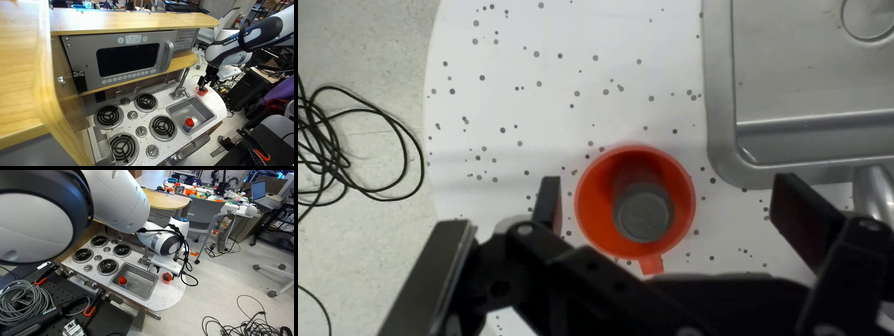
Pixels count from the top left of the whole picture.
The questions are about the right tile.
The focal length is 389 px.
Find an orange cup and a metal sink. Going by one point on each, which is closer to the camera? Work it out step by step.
Orange cup: at (593, 213), depth ≈ 19.2 cm
Metal sink: at (719, 113), depth ≈ 21.3 cm
Depths: 19.2 < 21.3
Closer to the camera: orange cup
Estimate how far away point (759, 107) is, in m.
0.279
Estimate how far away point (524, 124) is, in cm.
22.4
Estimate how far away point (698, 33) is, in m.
0.207
